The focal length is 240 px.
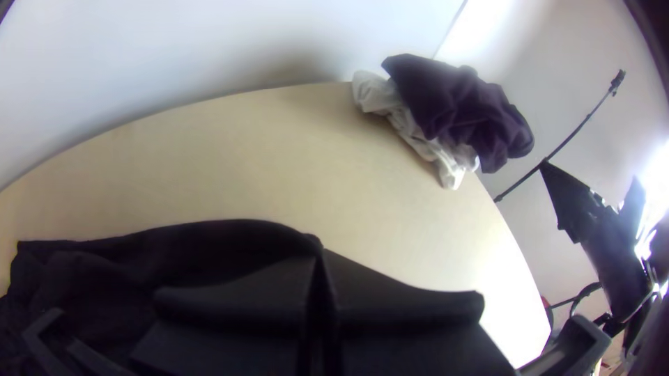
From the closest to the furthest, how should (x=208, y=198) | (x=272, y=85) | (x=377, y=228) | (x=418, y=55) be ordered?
(x=208, y=198), (x=377, y=228), (x=272, y=85), (x=418, y=55)

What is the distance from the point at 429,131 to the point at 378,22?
0.396 meters

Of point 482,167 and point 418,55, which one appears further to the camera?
point 418,55

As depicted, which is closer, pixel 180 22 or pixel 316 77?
pixel 180 22

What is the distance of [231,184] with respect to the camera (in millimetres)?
298

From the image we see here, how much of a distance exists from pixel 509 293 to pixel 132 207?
62.2cm

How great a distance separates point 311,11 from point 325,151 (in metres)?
0.336

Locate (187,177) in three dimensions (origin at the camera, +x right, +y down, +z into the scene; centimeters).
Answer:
(-17.3, -2.0, 28.7)

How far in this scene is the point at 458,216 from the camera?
1.202ft

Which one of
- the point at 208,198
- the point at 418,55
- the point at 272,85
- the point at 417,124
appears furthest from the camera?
the point at 418,55

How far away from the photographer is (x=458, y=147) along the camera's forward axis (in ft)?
1.286

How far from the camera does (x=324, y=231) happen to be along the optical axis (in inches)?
11.65

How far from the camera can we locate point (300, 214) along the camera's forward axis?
300 mm

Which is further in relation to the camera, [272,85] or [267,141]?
[272,85]

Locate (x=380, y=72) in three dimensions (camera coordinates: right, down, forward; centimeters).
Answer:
(20.1, -38.8, 68.5)

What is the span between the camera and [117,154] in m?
0.272

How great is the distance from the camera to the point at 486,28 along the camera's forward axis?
62.5 cm

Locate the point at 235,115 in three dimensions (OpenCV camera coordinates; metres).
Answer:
(-0.134, -0.125, 0.362)

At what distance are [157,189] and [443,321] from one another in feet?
1.085

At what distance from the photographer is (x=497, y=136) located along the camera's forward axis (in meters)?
0.321

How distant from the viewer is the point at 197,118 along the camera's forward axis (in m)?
0.343

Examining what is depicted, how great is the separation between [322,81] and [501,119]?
1.573ft

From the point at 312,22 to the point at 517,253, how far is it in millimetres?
673
